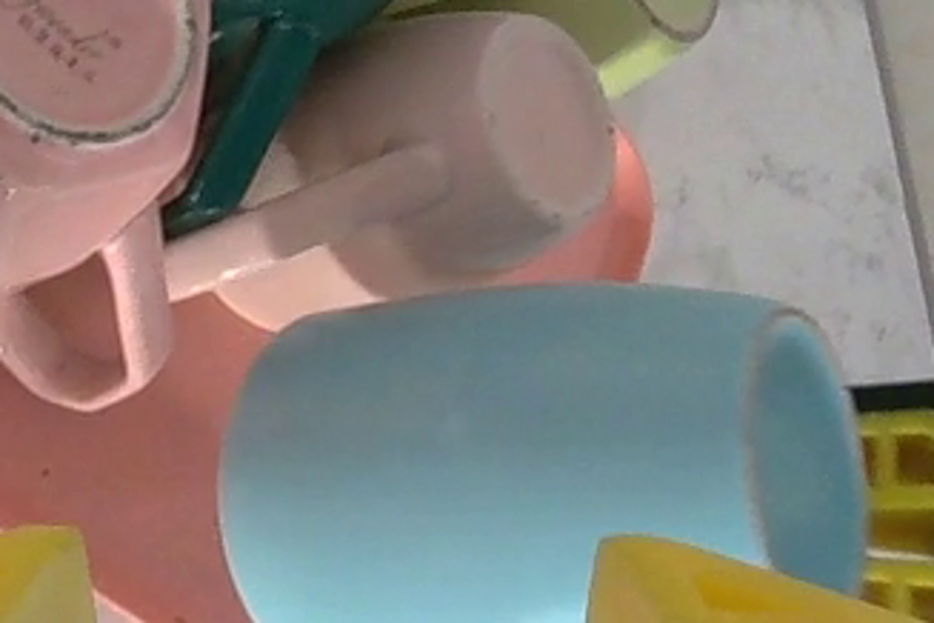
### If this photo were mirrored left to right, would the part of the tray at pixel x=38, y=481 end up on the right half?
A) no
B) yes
B)

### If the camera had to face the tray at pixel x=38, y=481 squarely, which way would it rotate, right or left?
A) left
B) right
A)

